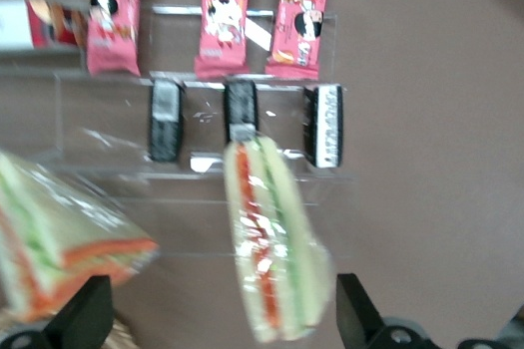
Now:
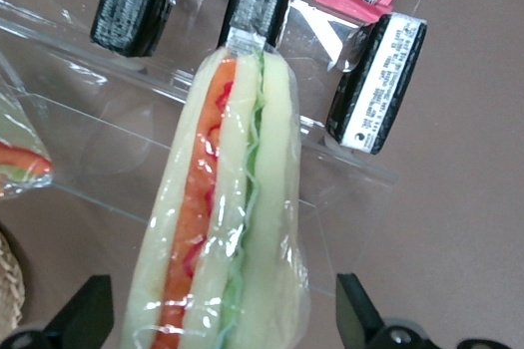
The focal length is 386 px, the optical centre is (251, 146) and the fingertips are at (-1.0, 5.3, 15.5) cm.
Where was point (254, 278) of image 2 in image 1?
[301, 258]
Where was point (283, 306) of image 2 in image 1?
[321, 269]
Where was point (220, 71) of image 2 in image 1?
[238, 157]
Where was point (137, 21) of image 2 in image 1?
[174, 141]
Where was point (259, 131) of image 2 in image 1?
[273, 183]
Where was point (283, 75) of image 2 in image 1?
[273, 147]
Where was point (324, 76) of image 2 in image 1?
[292, 121]
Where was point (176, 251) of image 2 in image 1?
[256, 260]
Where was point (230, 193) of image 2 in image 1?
[271, 222]
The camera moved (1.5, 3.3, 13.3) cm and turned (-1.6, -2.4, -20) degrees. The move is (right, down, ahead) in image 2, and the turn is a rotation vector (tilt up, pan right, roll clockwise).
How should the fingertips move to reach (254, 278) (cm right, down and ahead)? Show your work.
Same point in image 1: (301, 258)
Lens distortion: small, but the parallax is too slight for a reliable depth
Estimated depth: about 13.9 cm
Right of the camera = (x - centre x) * depth / focal length = (254 - 251) * 13.9 / 386 = 0.1 cm
Down from the camera = (y - centre y) * depth / focal length = (278 - 146) * 13.9 / 386 = 4.8 cm
Offset = (right, down, depth) - fingertips = (0.1, 4.8, 13.9) - (-1.0, 5.3, 15.5) = (1.1, -0.5, -1.6) cm
Would the fingertips close on that exact spot? yes
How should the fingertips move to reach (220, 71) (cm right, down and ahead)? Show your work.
Same point in image 1: (238, 157)
Lens distortion: small
Without the rotation = (238, 157) rotated by (1.6, 2.4, 20) degrees = (253, 144)
Shift in y = 144 - 71 = 73 px
Pixels from centre = 144 - 146 = -2 px
Depth = (focal length * move down - pixels from centre * move ahead) / shift = (386 * 3.3 - (-2) * 13.3) / 73 = (1273.8 - (-26.6)) / 73 = 1300.4 / 73 = 17.8 cm
Right of the camera = (x - centre x) * depth / focal length = (220 - 251) * 17.8 / 386 = -1.4 cm
Down from the camera = (y - centre y) * depth / focal length = (71 - 146) * 17.8 / 386 = -3.5 cm
Offset = (right, down, depth) - fingertips = (-1.4, -3.5, 17.8) - (-1.0, 5.3, 15.5) = (-0.4, -8.8, 2.3) cm
Would the fingertips close on that exact spot? no
